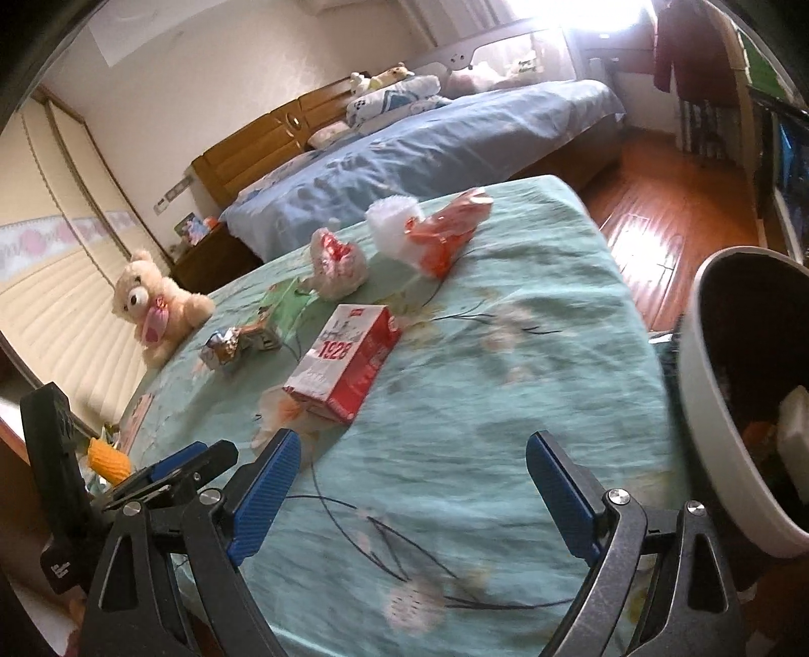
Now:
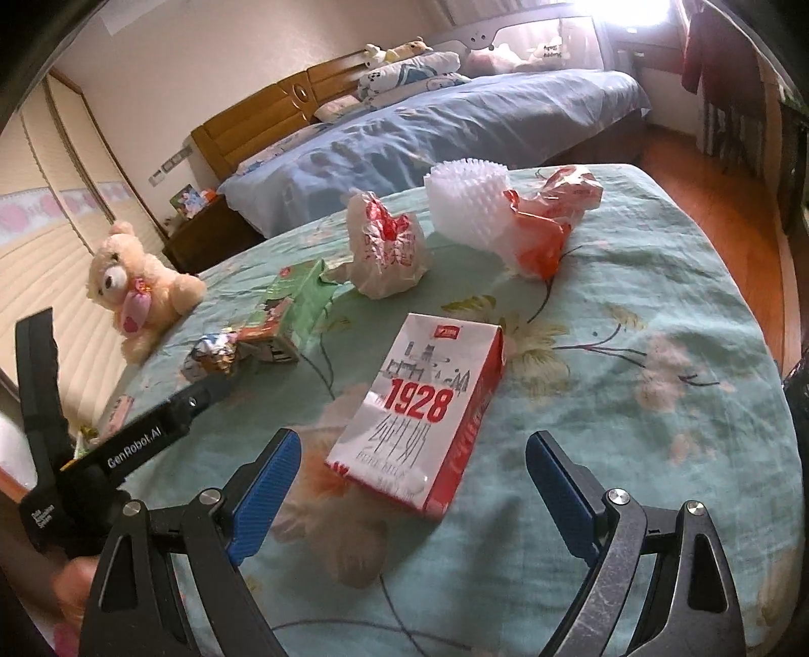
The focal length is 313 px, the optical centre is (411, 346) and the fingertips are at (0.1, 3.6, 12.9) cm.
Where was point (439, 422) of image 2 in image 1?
[342, 359]
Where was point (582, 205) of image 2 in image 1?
[471, 219]
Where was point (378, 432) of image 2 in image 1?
[313, 369]
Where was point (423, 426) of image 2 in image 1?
[334, 363]
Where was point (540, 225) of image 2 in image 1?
[426, 240]
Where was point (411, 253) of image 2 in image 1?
[351, 268]
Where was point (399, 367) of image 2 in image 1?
[329, 334]
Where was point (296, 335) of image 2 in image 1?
[279, 329]
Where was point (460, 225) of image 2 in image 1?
[388, 245]
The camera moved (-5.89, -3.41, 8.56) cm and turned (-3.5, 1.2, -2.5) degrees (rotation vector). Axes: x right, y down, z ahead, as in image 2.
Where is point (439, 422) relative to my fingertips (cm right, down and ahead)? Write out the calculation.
Same point in image 1: (342, 359)
Lens distortion: small
Without the rotation = (342, 359) rotated by (3.5, -1.2, 2.5) degrees = (335, 337)
Disparity in x = 335 - 439 = -104 px
Pixels from centre = 335 - 411 = -76 px
Depth = (focal length · move right - pixels from centre · move ahead) / disparity = (313 · (-5.89) - (-76) · 8.56) / (-104) = (-1843.57 - (-650.56)) / (-104) = -1193.01 / (-104) = 11.5 cm
Right of the camera = (x - centre x) · depth / focal length = (439 - 411) · 11.5 / 313 = 1.0 cm
Down from the camera = (y - centre y) · depth / focal length = (422 - 346) · 11.5 / 313 = 2.8 cm
From the fingertips = (right, down, depth) - fingertips = (1.0, 2.8, 11.5) - (0.1, 3.6, 12.9) = (0.9, -0.8, -1.4) cm
Between the fingers? maybe
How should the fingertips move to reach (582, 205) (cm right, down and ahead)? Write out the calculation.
Same point in image 1: (471, 219)
Lens distortion: too large to triangulate
Estimated depth ≈ 16.4 cm
Right of the camera ≈ 11.0 cm
Down from the camera ≈ -9.1 cm
From the fingertips = (right, down, depth) - fingertips = (11.0, -9.1, 16.4) - (0.1, 3.6, 12.9) = (10.9, -12.7, 3.5) cm
Between the fingers? no
